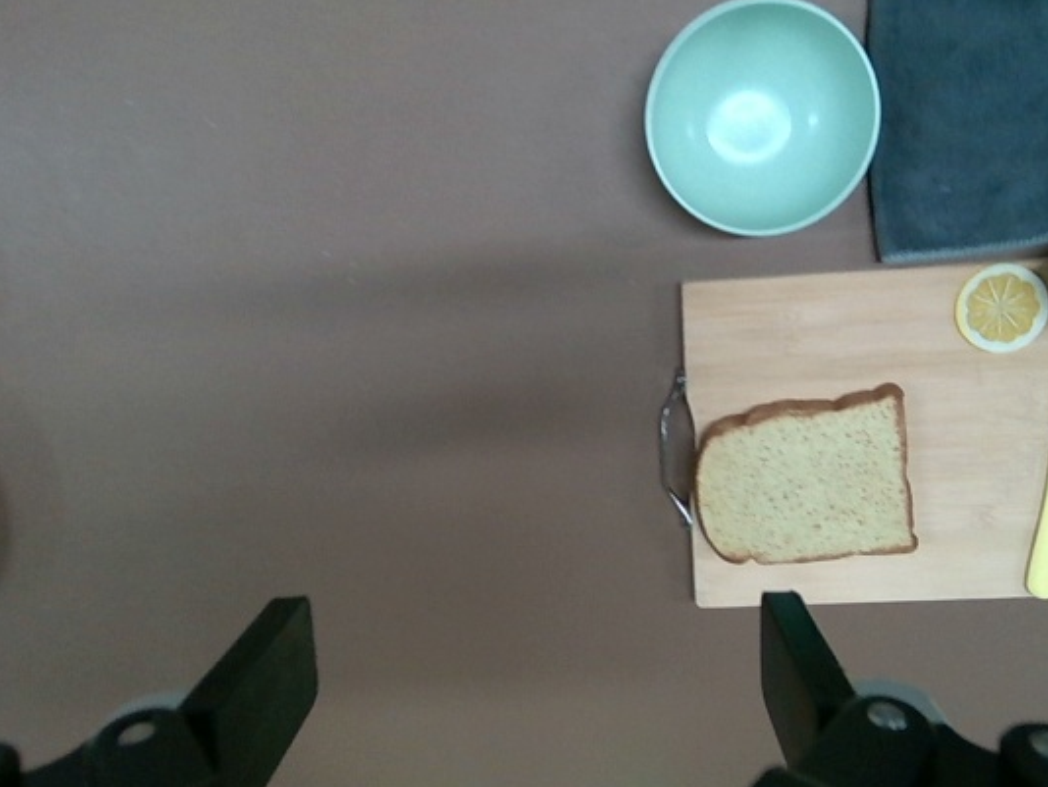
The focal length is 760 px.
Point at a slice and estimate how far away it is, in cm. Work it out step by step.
Pixel: (801, 481)
Edge pixels: (695, 487), (904, 467)
Span in pixels = √((904 − 695)² + (487 − 467)²) = 210 px
Physical span ≈ 14.0 cm
Depth = focal length × physical span ÷ span in pixels = 760 × 14.0 ÷ 210 = 50.7 cm
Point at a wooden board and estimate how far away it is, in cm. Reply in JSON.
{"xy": [827, 334], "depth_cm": 50.1}
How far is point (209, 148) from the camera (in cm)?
50.6
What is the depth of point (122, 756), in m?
0.10
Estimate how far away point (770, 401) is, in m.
0.51
